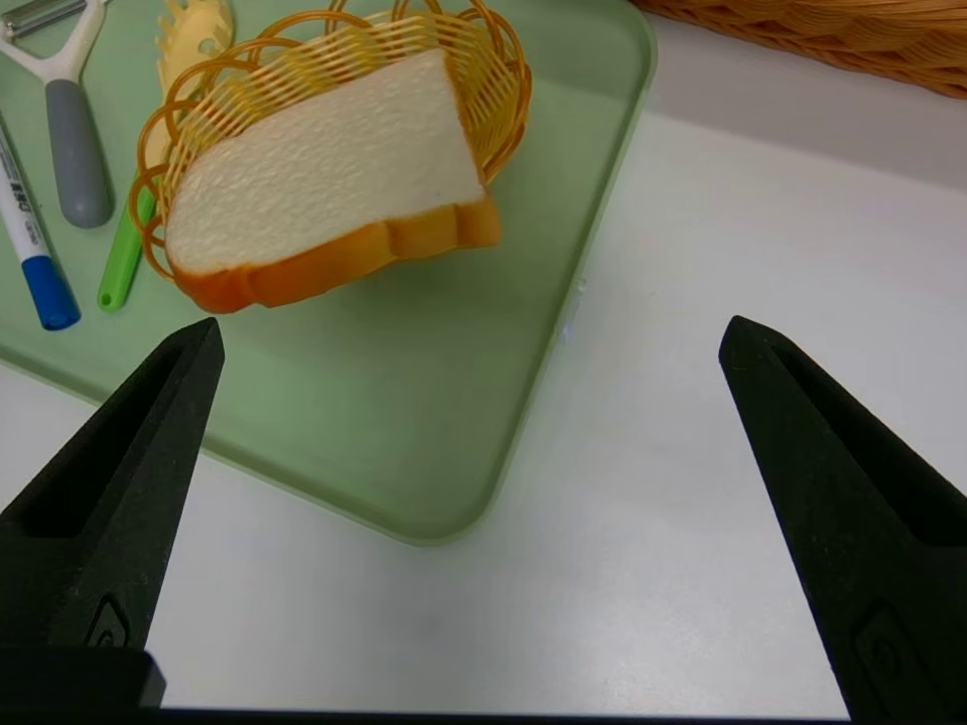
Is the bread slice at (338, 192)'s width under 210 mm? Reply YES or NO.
YES
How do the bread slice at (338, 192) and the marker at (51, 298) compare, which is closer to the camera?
The bread slice
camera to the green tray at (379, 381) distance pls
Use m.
0.311 m
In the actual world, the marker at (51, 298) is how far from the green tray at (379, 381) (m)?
0.180 m
